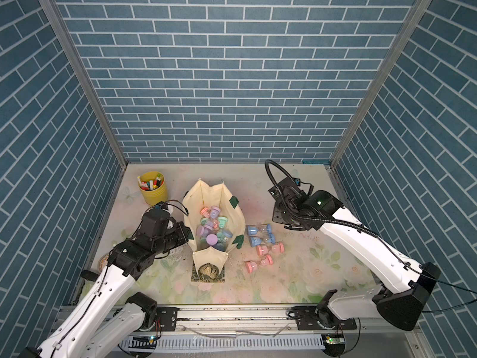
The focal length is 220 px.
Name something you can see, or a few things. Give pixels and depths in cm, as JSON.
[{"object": "teal hourglass", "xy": [222, 220], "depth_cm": 91.8}, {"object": "purple hourglass lying far", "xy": [215, 210], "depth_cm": 94.6}, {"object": "purple hourglass", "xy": [201, 230], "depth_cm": 87.4}, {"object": "purple hourglass standing upright", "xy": [211, 239], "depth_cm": 83.7}, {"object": "pink hourglass", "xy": [204, 211], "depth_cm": 96.1}, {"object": "blue hourglass", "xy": [254, 240], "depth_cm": 89.9}]
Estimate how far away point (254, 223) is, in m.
1.00
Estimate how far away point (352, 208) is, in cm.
110.9
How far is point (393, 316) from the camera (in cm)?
44.0
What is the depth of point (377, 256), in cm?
42.9
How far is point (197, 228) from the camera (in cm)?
90.9
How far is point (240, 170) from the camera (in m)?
1.21
